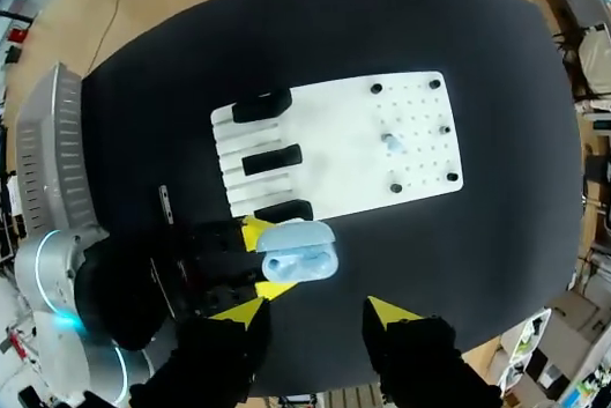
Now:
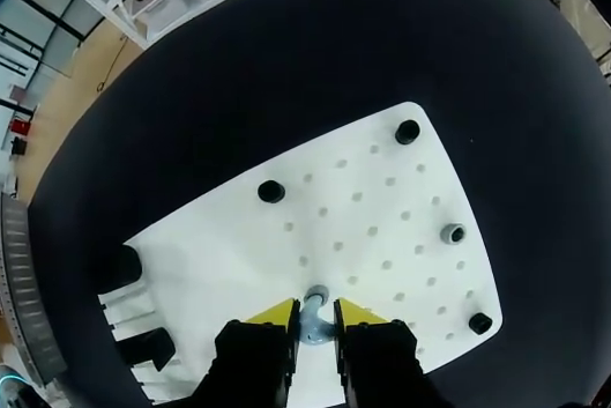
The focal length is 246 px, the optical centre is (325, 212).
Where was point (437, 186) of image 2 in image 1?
[441, 109]
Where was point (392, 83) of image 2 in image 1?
[432, 61]
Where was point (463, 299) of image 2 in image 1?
[445, 162]
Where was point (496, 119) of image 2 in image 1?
[475, 92]
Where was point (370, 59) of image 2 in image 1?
[425, 46]
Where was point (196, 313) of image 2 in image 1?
[316, 140]
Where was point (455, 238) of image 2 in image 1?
[445, 131]
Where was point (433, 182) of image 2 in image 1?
[440, 107]
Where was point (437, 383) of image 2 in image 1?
[428, 209]
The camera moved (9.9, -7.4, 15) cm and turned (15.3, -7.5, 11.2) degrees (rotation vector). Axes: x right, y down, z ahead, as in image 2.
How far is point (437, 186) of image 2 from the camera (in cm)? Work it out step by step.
Same point in image 1: (441, 109)
Lens distortion: too large to triangulate
Estimated depth: about 12.6 cm
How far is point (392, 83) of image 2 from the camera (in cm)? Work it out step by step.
Same point in image 1: (432, 61)
Lens distortion: too large to triangulate
Estimated depth: about 13.6 cm
